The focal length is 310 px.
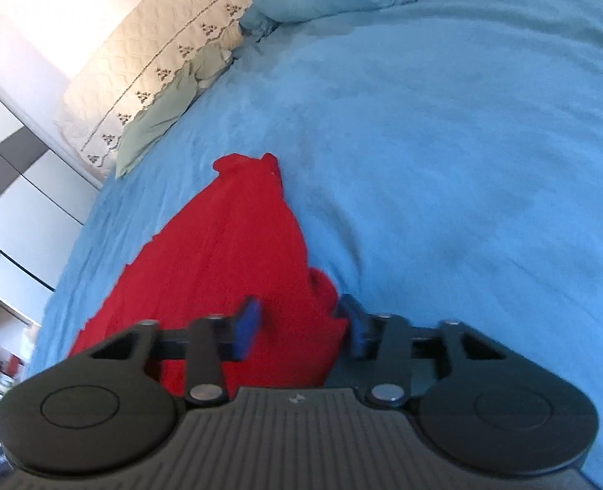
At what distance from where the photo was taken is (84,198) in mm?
1468

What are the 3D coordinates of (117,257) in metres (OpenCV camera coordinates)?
(-0.324, 0.024, 0.476)

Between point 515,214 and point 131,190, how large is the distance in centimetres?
88.2

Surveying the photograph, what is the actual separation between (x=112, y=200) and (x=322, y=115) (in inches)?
38.53

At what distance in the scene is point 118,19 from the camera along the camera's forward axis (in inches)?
42.66

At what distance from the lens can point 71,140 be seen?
1.32 meters

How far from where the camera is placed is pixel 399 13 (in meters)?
0.28

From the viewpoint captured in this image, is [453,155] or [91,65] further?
[91,65]

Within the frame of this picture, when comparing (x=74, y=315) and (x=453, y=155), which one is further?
(x=74, y=315)

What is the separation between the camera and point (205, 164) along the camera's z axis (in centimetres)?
40.0

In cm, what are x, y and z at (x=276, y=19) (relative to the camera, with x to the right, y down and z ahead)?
(-7.2, -67.2, 73.7)

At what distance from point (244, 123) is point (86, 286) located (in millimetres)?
489

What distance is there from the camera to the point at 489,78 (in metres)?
0.15

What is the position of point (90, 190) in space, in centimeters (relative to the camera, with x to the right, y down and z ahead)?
(-129.3, -32.5, 154.7)

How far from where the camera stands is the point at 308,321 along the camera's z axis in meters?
0.13

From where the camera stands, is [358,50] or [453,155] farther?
[358,50]

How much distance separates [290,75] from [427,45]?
216 mm

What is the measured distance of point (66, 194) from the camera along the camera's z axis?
1.34 meters

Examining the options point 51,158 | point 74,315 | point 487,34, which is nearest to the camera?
point 487,34

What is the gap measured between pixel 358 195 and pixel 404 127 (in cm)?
5.7

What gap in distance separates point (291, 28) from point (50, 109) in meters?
1.63

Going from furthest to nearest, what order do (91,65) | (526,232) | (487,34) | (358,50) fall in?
(91,65), (358,50), (487,34), (526,232)

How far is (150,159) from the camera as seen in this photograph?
84.6cm
